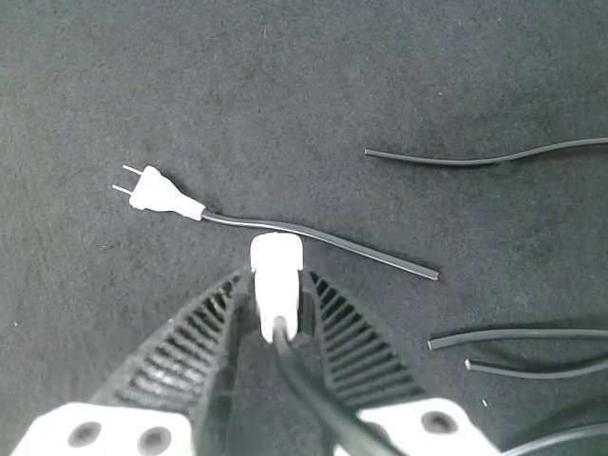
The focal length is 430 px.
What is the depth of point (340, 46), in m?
0.232
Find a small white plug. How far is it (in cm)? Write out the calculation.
Location: (155, 194)
Endpoints: (149, 209), (170, 181)
Span in pixels = sqrt((170 - 149)**2 + (209 - 181)**2) = 35 px
Physical span ~ 2.0 cm
Depth = focal length * physical span / span in pixels = 430 * 2.0 / 35 = 24.6 cm
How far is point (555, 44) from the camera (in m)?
0.208
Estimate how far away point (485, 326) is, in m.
0.202
